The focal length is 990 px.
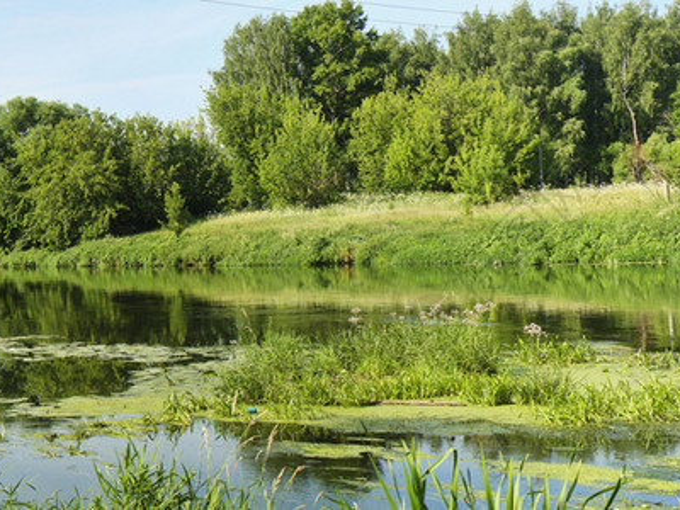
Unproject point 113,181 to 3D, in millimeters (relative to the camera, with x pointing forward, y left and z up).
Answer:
(60495, 13002, 4317)

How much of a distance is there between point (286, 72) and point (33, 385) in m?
61.5

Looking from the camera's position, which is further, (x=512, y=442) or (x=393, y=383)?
(x=393, y=383)

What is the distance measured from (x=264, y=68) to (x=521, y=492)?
68.4m

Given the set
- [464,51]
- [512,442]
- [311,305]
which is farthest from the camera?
[464,51]

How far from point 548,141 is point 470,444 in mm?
61695

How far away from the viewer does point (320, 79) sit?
72797 mm

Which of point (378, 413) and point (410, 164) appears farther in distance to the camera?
point (410, 164)

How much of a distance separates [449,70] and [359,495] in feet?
232

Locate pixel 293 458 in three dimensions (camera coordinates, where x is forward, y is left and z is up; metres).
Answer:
(7.59, 0.34, -1.53)

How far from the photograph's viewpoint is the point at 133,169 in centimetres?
6249

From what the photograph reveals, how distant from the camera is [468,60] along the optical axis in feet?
245

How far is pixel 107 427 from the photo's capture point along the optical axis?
30.3ft

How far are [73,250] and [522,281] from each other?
37050mm

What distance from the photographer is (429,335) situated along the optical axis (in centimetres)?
1163

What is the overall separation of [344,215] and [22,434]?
43.8 m

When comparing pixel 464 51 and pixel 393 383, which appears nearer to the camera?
pixel 393 383

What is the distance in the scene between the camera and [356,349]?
1188 centimetres

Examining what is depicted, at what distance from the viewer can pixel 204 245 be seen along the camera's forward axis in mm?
52834

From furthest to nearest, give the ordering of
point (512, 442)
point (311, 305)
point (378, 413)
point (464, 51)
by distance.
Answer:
point (464, 51) → point (311, 305) → point (378, 413) → point (512, 442)

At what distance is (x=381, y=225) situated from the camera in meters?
47.8

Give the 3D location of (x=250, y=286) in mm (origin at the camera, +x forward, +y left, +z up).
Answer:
(32360, 2772, -1003)

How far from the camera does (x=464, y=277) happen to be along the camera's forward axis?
31.2 m
